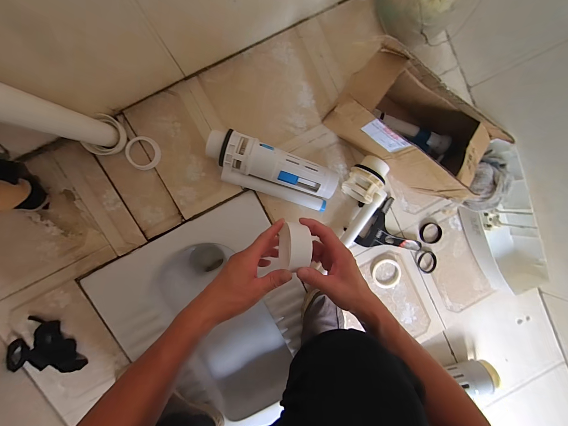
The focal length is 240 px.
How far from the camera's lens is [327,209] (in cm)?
59.5

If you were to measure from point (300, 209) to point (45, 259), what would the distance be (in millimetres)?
578

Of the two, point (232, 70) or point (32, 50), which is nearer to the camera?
point (32, 50)

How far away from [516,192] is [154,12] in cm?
80.7

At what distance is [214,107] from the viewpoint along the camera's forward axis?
0.54 meters

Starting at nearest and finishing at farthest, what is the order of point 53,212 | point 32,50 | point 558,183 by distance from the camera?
point 32,50 → point 53,212 → point 558,183

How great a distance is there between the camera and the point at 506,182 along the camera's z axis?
0.56 metres

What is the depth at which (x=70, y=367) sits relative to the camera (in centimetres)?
54.8

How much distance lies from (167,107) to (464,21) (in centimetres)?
64.0

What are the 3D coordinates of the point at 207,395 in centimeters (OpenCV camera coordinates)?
(-19.5, 46.7, 62.5)

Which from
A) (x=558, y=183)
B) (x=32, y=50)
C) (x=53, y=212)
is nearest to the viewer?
(x=32, y=50)

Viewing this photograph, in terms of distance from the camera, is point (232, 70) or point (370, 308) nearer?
point (370, 308)

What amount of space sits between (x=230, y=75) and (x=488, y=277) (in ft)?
2.70

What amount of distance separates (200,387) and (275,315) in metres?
0.26

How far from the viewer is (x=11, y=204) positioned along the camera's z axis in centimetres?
44.7

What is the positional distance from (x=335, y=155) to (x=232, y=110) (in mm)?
257

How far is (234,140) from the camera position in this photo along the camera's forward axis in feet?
1.60

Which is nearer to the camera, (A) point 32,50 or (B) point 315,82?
(A) point 32,50

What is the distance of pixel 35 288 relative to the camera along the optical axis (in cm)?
53.4

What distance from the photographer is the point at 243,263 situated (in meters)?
0.35

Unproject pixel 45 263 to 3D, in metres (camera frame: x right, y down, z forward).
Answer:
(-0.526, 0.112, 0.539)

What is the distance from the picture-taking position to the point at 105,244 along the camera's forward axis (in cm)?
55.0

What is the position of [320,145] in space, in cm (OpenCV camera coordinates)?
(8.5, -15.9, 57.6)
